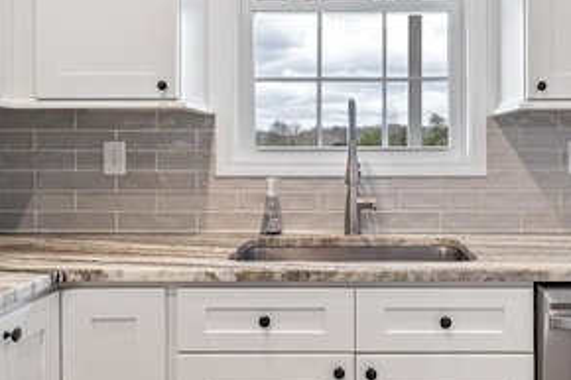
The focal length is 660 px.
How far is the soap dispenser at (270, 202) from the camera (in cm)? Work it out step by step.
Endpoints: (275, 178), (268, 236)
Physical size ≈ 20.0 cm
Apparent size = sqrt((275 - 268)^2 + (236 - 178)^2) = 58 px
Distance from the camera = focal length * physical size / apparent size = 660 * 20.0 / 58 = 227.6 cm
